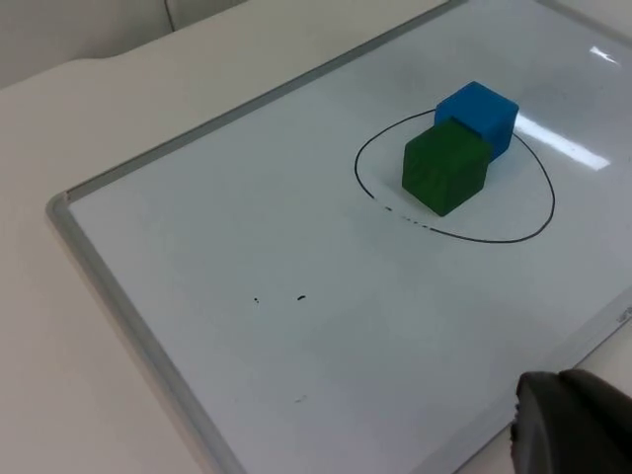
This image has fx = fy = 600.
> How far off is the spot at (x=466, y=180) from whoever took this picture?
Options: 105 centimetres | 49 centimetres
49 centimetres
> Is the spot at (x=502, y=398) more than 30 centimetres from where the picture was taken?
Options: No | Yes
Yes
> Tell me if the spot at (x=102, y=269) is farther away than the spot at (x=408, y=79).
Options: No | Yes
No
